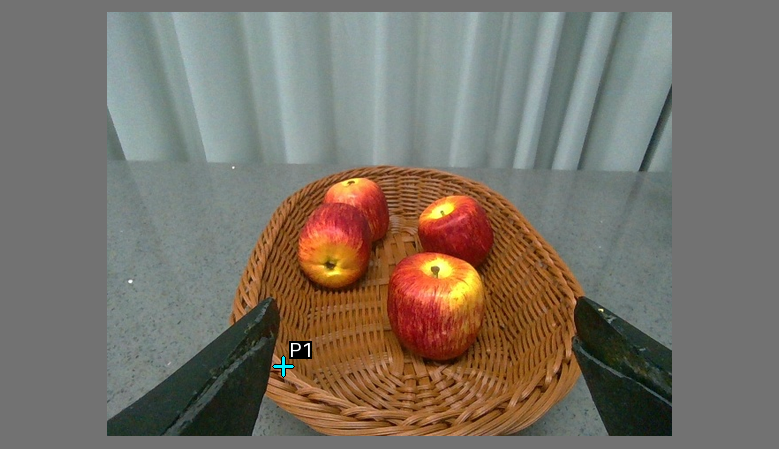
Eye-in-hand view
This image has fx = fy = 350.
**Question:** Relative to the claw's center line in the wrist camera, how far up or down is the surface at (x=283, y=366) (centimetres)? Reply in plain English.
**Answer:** Offset is 8 centimetres down.

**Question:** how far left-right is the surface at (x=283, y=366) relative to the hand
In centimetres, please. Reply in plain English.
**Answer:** 6 centimetres left, more or less.

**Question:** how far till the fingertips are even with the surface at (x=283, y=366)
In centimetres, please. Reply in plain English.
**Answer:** It's 4 centimetres.

